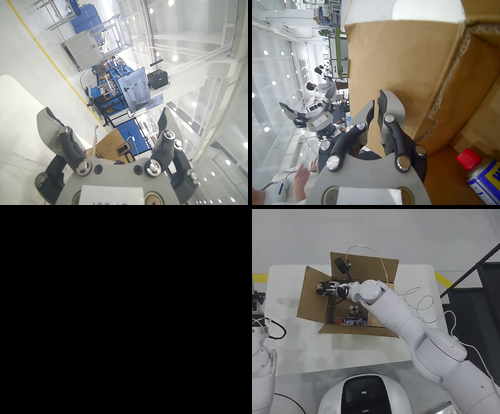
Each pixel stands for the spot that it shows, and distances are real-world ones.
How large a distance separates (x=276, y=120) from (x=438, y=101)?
260.57 inches

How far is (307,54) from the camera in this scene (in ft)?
19.423

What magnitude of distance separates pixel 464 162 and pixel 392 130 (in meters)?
0.193

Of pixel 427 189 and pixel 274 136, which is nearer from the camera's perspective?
pixel 427 189

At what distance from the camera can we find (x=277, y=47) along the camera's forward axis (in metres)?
4.690

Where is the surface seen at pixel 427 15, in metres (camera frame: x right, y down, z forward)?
(0.146, -0.215, 0.219)

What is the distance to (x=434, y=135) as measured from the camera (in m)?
0.143

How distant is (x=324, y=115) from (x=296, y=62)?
772.8 cm

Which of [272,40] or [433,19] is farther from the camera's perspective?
[272,40]

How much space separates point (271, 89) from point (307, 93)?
212.3cm

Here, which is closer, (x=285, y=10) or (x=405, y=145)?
(x=405, y=145)

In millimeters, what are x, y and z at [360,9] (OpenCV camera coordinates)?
(-281, -2256, 2221)

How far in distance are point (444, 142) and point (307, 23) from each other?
23.232ft

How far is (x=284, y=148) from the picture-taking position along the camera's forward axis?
14.343 ft

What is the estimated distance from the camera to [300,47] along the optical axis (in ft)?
18.864

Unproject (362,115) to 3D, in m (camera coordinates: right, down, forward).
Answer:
(-0.010, 0.018, 0.098)

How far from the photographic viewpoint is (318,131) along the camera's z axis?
27.8cm

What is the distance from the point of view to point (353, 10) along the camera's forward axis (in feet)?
8.741

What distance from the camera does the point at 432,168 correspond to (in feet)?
0.562

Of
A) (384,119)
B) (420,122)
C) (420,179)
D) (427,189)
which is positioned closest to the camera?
(420,179)

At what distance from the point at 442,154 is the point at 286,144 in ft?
21.976

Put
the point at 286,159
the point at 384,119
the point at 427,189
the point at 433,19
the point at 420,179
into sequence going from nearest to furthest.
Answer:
the point at 420,179 < the point at 384,119 < the point at 427,189 < the point at 433,19 < the point at 286,159

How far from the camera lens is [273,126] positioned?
4.262 m
